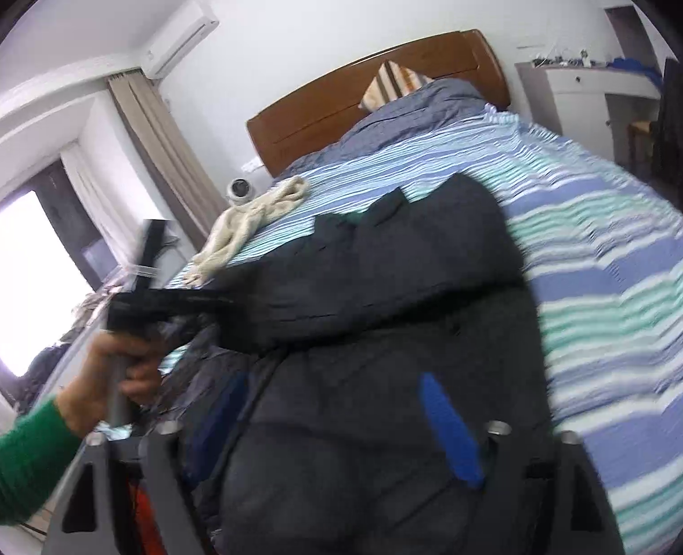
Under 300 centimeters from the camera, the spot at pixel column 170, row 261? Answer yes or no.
Yes.
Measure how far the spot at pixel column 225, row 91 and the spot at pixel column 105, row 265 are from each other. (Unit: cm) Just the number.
208
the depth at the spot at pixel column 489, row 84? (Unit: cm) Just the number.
123
